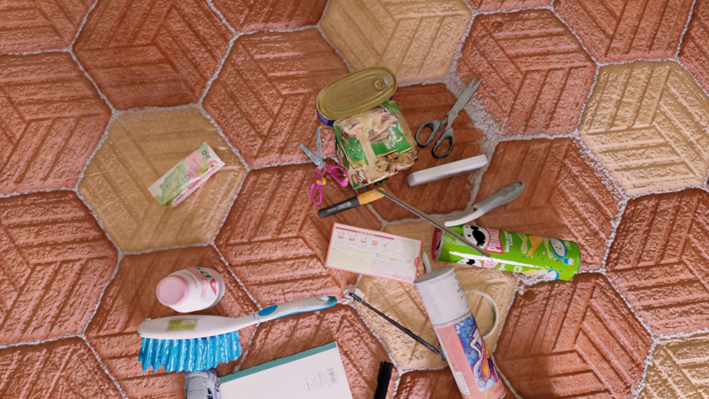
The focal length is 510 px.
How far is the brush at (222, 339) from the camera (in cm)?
80.2
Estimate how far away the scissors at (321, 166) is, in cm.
86.1
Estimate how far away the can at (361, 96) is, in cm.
89.2
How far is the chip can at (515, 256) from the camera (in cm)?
85.4
